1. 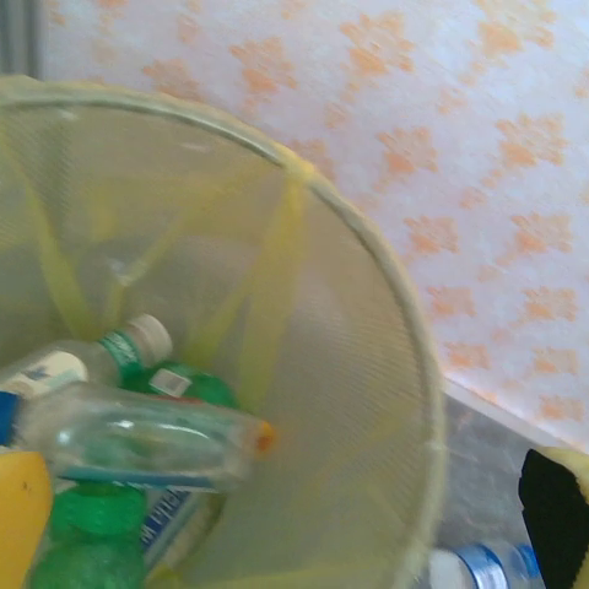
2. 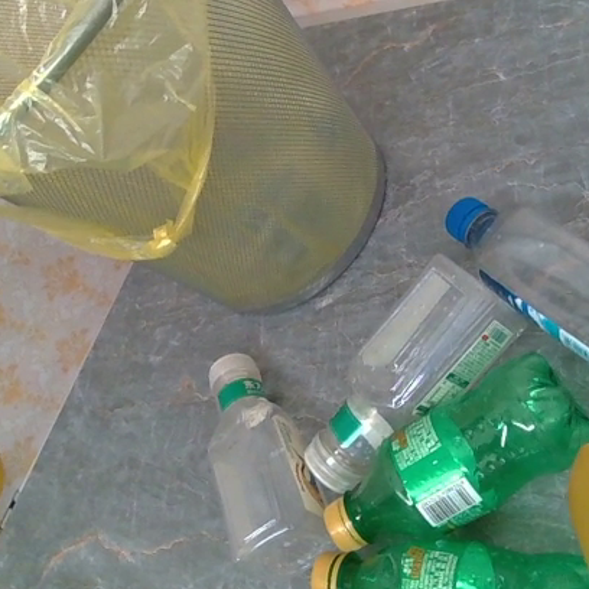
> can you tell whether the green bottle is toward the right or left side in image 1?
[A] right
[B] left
B
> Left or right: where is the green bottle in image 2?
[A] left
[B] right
B
